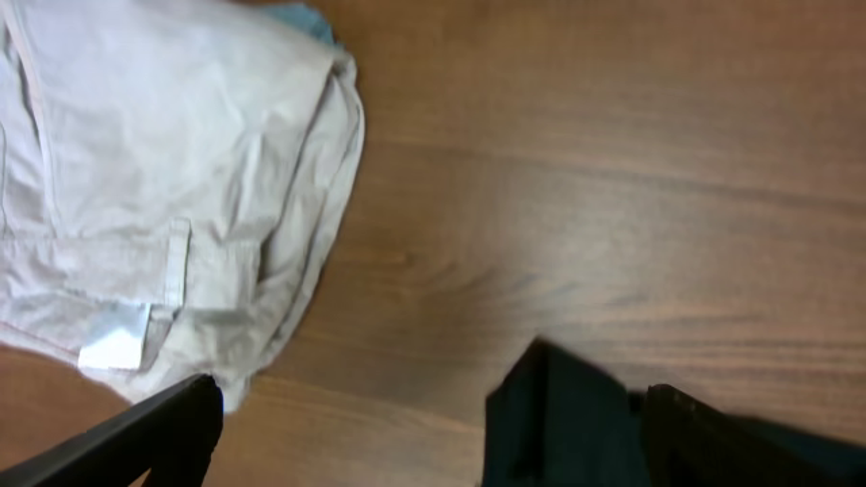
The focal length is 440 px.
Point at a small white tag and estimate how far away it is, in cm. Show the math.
Pixel: (112, 346)
Edge pixels: (108, 368), (119, 304)
Size in the image = sqrt((119 - 108)**2 + (368 - 304)**2) = 65 px
Actual size ~ 4.0 cm
Depth = focal length * actual size / size in the image = 440 * 4.0 / 65 = 27.1 cm
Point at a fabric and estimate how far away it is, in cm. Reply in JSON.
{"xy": [181, 115], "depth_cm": 28.4}
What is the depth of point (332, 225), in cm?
35.2
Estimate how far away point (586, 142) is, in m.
0.337
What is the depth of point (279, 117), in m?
0.288
